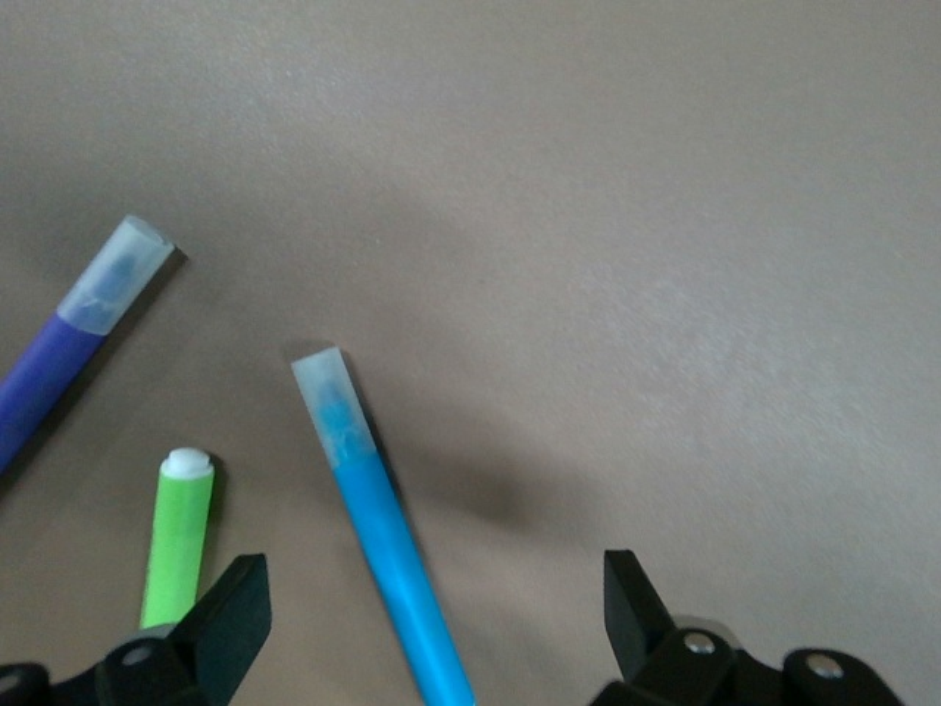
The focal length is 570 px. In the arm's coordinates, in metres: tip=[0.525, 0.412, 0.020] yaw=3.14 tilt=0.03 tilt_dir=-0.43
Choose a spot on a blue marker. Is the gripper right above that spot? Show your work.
Blue marker: pixel (380, 524)
Where the gripper would land: (441, 533)
Offset right in the picture ~ -0.018 m
Offset up in the picture ~ 0.007 m
Picture right, in the arm's axes = (cos(yaw), sin(yaw)) = (cos(3.14), sin(3.14)) = (-1.000, 0.002)
Picture up, in the arm's axes = (-sin(yaw), cos(yaw)) = (-0.002, -1.000)
Move = offset right * picture right + offset up * picture up = -0.018 * (-1.000, 0.002) + 0.007 * (-0.002, -1.000) = (0.018, -0.007) m
Target = tip + move = (0.525, 0.412) + (0.018, -0.007) = (0.543, 0.405) m
Distance to move = sqrt(0.018**2 + (-0.007)**2) = 0.019 m
Lined up (within 0.02 m)? 0.019 < 0.02, so yes
